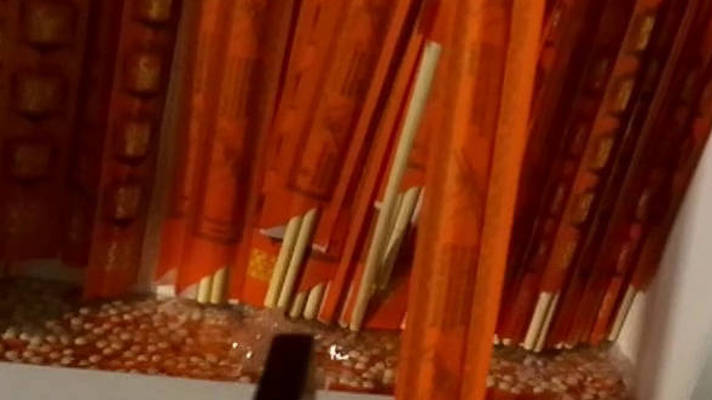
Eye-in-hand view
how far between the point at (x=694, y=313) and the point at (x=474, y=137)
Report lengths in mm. about 156mm
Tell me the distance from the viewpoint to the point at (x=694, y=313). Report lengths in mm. about 349mm
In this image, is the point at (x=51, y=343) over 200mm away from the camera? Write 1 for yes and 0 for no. 1
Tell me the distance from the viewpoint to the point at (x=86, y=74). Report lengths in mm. about 342mm
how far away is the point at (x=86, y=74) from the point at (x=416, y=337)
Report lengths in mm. about 172mm
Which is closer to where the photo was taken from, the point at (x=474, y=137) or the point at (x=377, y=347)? the point at (x=474, y=137)
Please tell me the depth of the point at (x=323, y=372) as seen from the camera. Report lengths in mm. about 356mm
